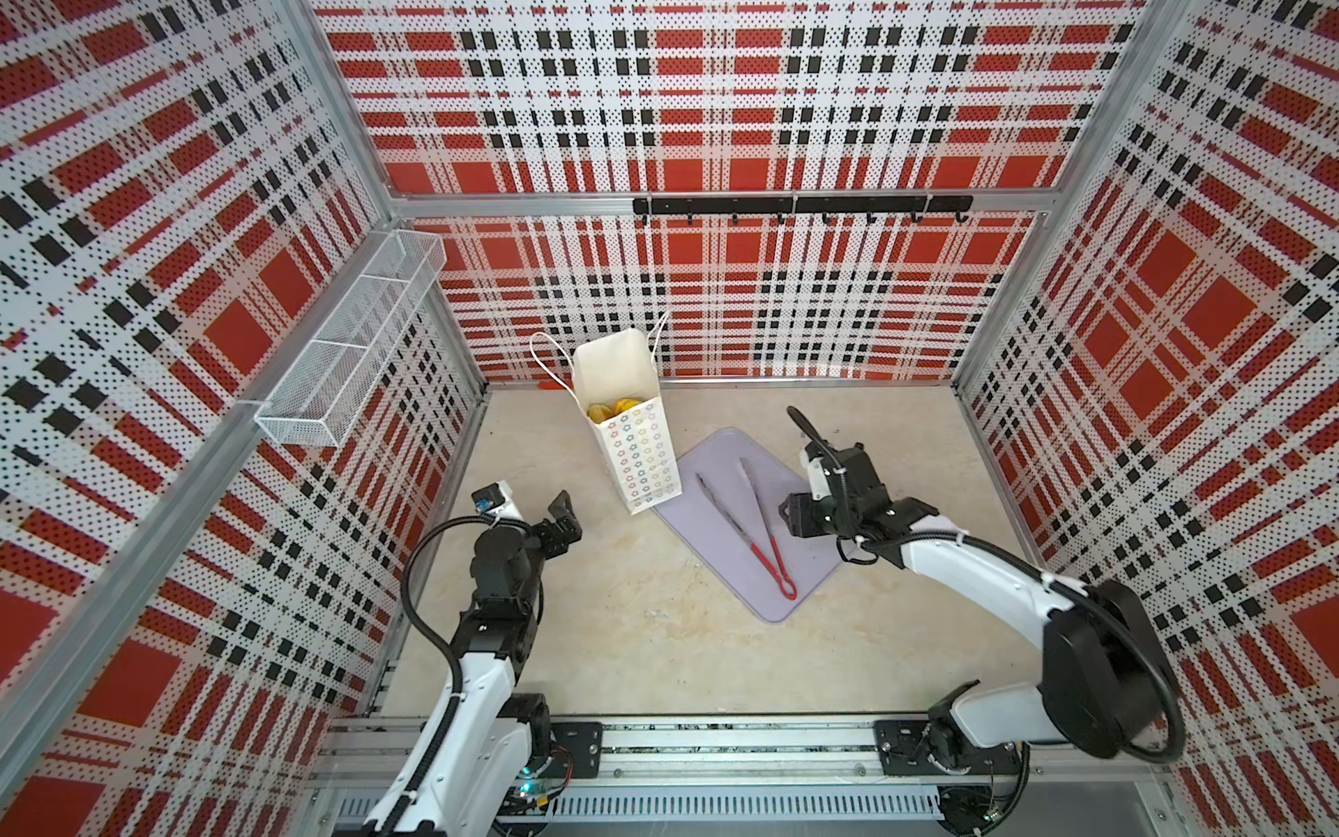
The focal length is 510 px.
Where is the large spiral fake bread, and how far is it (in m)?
(600, 412), 0.975 m
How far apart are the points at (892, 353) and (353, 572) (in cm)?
118.1
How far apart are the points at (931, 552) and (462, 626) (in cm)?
55.8
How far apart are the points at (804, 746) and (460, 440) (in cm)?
94.6
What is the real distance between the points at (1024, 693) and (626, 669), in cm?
55.7
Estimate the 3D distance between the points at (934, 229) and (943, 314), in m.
0.222
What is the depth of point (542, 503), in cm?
73.1
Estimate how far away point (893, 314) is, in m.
1.147
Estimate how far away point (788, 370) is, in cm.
127.2
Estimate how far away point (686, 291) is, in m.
1.093
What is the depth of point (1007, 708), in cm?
55.5
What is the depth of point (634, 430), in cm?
84.3
